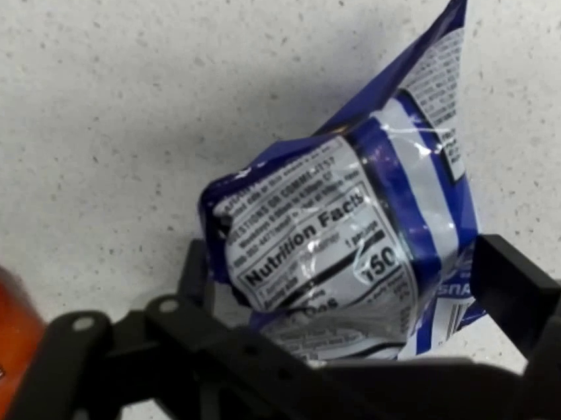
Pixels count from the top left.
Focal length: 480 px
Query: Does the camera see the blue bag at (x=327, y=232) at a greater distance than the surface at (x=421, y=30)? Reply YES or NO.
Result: NO
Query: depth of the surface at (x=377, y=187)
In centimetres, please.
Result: 12.9 centimetres from the camera.
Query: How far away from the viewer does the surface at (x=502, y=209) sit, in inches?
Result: I'd say 8.4 inches.
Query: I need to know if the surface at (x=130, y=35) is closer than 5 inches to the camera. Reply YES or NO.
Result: NO
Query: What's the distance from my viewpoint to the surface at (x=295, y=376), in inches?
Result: Maybe 3.3 inches.
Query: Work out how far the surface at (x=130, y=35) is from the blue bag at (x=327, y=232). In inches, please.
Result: Just about 4.4 inches.
